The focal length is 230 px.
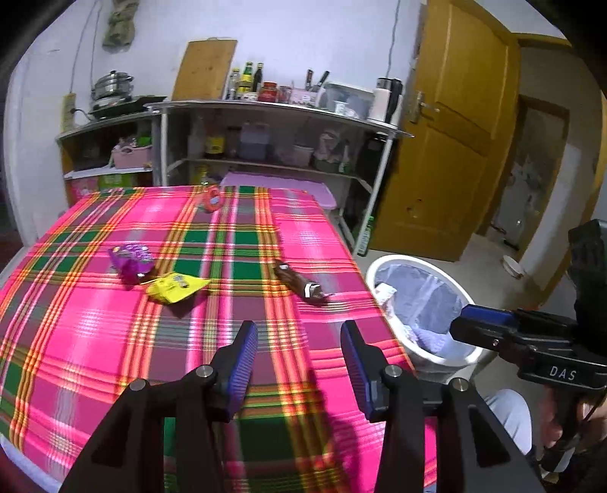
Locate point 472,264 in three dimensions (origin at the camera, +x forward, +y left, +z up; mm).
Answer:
(1564, -1431, 10)

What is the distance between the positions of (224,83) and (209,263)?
4.093 ft

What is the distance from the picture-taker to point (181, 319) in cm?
20.4

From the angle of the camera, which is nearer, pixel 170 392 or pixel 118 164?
pixel 170 392

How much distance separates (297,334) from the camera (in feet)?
0.711

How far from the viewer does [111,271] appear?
22.6 cm

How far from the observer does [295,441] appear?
0.438 ft

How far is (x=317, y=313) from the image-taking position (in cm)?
24.3

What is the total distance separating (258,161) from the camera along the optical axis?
1.160 metres

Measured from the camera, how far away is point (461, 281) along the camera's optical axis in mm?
1318

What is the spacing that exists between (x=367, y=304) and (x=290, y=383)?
13.8 centimetres

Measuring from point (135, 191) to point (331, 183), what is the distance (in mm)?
1228

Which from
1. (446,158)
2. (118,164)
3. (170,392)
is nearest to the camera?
(170,392)

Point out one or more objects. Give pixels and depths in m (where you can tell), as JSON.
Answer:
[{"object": "thin brown wrapper", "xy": [300, 283], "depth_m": 0.253}, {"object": "tablecloth", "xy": [95, 322]}]

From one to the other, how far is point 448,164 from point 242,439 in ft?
4.817

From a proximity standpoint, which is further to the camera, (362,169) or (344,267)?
(362,169)

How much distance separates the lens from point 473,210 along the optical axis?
49.21 inches

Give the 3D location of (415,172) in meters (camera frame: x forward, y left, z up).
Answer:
(1.092, -0.628, 0.506)
